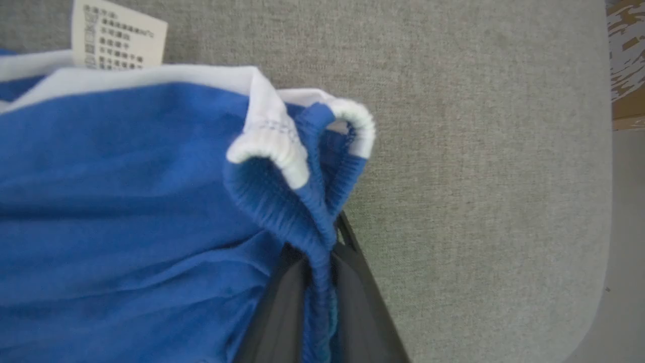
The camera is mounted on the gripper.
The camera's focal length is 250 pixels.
The distance from the camera to the point at column 555, row 198 is 15 centimetres.
In the comparison between the point at column 531, row 243 and the point at column 124, row 211, the closer to the camera is the point at column 124, row 211.
The point at column 551, row 318 has a depth from the camera of 15 centimetres.
